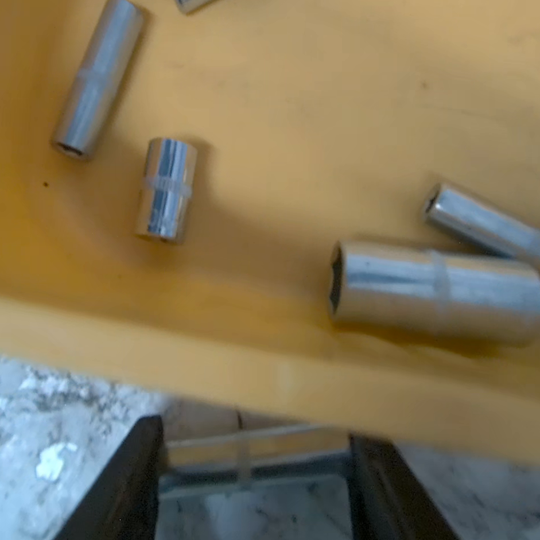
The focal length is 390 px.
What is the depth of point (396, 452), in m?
0.08
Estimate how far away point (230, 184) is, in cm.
11.5
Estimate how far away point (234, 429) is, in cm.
10.1
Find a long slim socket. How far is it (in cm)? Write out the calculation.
Pixel: (98, 80)
Edges: (69, 155), (128, 1)
Size in pixels = √((128 − 69)² + (155 − 1)²) = 165 px
Real size ≈ 4.8 cm
Distance = focal length × real size / size in pixels = 390 × 4.8 / 165 = 11.3 cm
